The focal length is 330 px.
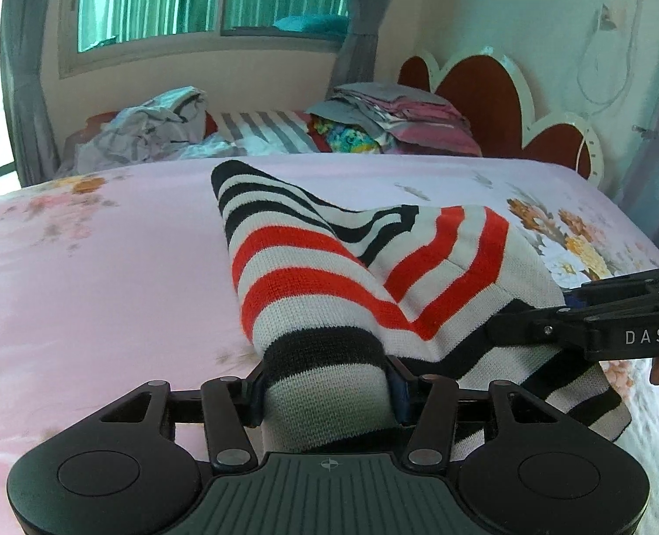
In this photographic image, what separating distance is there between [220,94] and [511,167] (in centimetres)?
149.0

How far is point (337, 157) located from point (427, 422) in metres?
0.57

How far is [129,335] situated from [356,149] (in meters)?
1.13

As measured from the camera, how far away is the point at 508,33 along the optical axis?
113.1cm

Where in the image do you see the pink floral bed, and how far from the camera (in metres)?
(102, 253), 0.312 metres

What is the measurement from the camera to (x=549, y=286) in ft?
0.56

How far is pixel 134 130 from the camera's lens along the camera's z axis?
0.98m

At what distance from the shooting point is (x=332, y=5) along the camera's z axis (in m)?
1.69

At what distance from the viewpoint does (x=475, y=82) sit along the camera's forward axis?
1349 mm

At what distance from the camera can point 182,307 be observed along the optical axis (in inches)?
11.08

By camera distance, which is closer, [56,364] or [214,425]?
[214,425]

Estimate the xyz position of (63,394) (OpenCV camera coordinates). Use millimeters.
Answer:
(-219, 100, 185)

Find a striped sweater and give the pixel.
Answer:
[364, 261]

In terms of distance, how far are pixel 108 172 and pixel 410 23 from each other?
2062mm

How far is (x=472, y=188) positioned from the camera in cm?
60.5

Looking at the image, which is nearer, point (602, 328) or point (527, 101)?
point (602, 328)

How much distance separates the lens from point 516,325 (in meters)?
0.16

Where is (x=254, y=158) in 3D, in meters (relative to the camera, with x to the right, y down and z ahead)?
(-0.130, -0.190, 0.539)

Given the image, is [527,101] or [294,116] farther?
[294,116]
